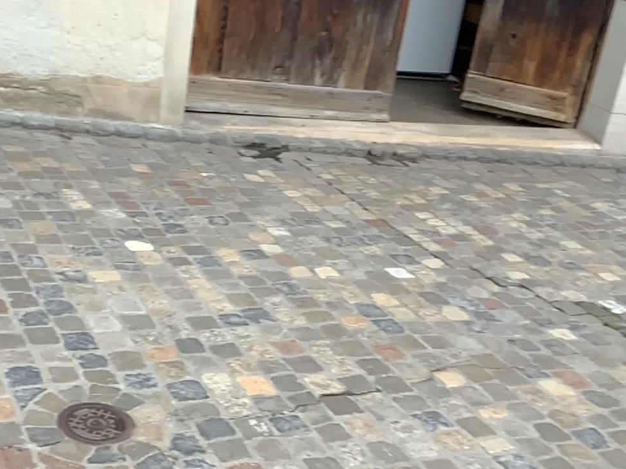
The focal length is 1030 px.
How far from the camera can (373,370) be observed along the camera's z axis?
3.02m

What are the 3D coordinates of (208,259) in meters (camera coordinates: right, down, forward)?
(-0.37, 0.09, 3.59)

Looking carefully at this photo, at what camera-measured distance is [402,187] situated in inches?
192

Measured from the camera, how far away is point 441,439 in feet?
8.89

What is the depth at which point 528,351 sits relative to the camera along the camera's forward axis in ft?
10.9

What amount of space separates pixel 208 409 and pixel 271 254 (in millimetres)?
1173

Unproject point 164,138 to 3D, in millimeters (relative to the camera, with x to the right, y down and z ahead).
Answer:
(-694, -449, 4791)

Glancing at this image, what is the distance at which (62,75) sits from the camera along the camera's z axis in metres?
4.73

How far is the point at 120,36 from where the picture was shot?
477 centimetres

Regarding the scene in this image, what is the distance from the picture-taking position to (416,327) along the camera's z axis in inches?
132

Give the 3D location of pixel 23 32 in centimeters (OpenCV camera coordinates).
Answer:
(-130, -92, 459)

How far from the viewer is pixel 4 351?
8.92ft

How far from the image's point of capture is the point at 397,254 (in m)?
3.98
